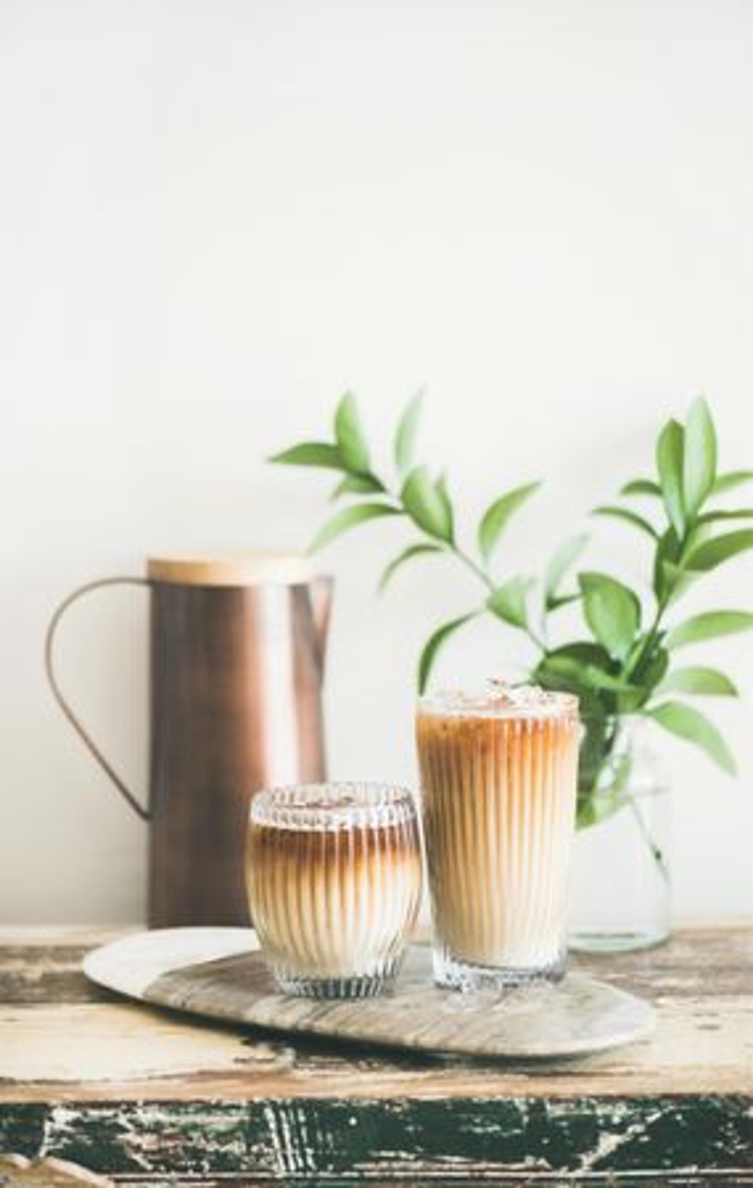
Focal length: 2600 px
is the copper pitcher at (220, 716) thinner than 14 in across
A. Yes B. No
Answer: A
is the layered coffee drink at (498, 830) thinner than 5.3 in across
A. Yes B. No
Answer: A
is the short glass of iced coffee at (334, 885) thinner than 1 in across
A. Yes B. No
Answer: B
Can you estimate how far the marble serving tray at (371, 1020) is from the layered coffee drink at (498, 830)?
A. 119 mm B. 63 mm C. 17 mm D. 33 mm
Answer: A
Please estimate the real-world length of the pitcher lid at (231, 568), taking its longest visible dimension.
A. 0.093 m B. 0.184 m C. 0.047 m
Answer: A
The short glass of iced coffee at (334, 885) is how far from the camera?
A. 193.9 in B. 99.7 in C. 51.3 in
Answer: C
